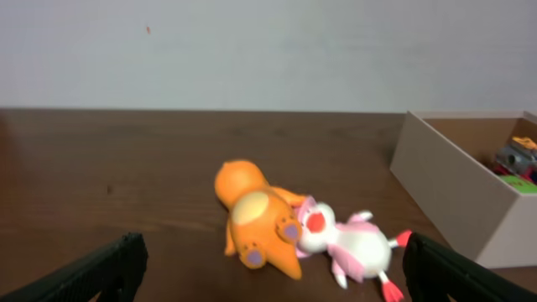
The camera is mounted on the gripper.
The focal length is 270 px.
[INFO] the white duck toy at pixel column 357, row 244 horizontal side vs hand: right
[INFO] left/right shift for the orange toy at pixel column 263, row 231: 6 millimeters left
[INFO] range to the white duck toy at pixel column 357, row 244: 257 millimeters
